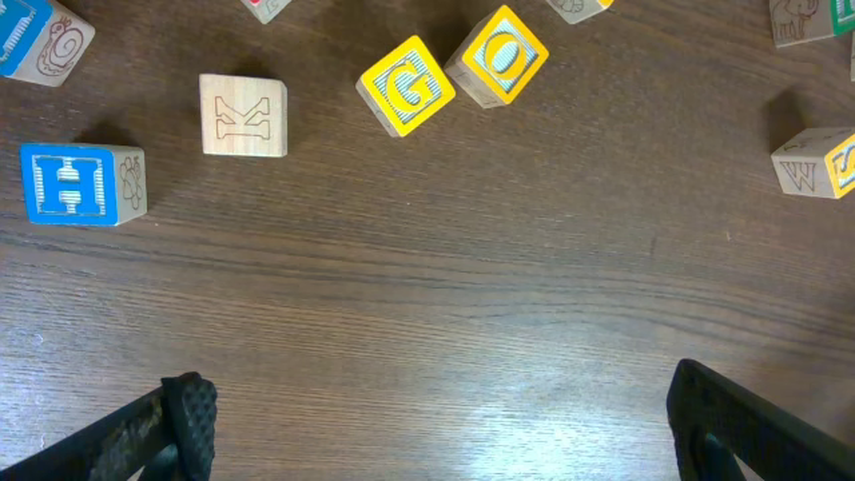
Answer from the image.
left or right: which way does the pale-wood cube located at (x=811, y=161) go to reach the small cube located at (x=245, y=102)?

left

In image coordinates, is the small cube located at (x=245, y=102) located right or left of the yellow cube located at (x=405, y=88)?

left

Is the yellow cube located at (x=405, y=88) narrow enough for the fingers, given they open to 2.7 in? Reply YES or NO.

YES

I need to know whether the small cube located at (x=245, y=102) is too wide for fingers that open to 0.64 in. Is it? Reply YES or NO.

YES

